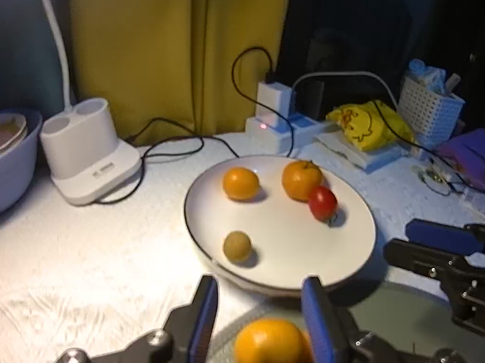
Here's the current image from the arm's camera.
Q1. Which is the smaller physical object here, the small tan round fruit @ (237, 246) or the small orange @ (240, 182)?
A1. small tan round fruit

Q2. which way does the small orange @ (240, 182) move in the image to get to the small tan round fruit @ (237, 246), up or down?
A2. down

